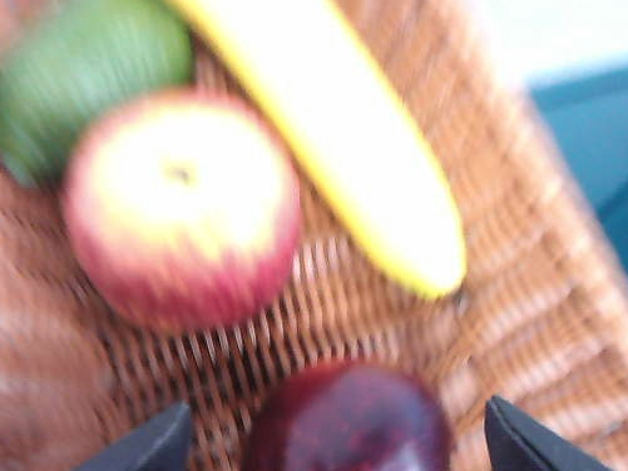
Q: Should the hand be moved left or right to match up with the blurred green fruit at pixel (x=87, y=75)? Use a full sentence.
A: Measured against the claw, the blurred green fruit at pixel (x=87, y=75) lies left.
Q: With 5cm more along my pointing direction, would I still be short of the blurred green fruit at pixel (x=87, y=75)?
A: Yes.
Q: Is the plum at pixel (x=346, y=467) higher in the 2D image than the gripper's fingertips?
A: No.
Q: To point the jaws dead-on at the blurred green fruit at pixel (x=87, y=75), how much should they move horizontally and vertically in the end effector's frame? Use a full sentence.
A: The sideways and vertical offset from the gripper's axis to the blurred green fruit at pixel (x=87, y=75) is 8.2cm to the left and 6.8cm up.
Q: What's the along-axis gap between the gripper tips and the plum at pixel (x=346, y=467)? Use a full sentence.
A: Along the gripper's pointing direction, the plum at pixel (x=346, y=467) lies ahead of the fingertips by 1.0cm.
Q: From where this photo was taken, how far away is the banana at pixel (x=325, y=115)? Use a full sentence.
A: The camera is separated from the banana at pixel (x=325, y=115) by 19.3cm.
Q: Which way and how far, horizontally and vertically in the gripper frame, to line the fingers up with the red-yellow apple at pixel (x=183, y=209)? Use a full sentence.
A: The in-plane displacement from the gripper axis to the red-yellow apple at pixel (x=183, y=209) amounts to 4.3cm to the left and 3.5cm up.
